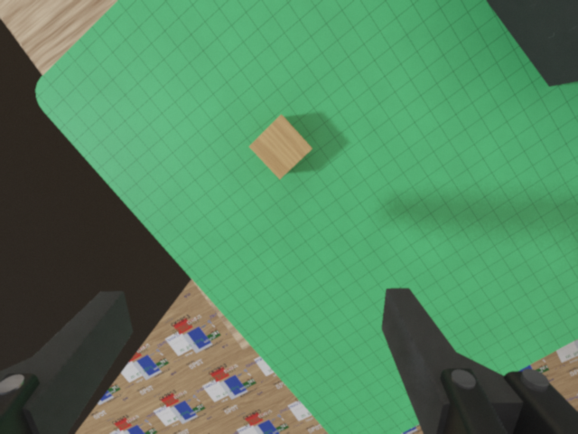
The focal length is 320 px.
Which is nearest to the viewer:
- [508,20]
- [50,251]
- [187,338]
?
[508,20]

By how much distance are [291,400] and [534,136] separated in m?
1.434

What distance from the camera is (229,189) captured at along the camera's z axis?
0.714 feet

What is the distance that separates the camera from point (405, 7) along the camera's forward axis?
7.37 inches

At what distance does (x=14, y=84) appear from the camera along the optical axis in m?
0.483

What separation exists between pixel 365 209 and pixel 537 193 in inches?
4.36

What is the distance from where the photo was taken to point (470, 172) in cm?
20.9

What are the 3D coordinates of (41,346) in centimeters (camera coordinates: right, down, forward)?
(-24.7, 12.9, 32.4)

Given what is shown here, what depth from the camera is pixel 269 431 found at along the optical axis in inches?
55.69

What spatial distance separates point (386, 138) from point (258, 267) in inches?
4.80

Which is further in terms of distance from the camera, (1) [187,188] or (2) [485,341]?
(2) [485,341]

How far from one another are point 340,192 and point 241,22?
0.119m

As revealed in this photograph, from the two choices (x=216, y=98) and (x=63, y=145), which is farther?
(x=63, y=145)

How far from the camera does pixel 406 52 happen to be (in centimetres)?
19.3

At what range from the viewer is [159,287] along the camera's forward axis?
0.536 m

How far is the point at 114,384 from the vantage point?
4.539 ft

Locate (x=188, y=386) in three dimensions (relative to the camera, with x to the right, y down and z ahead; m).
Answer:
(-0.425, 0.715, 1.371)
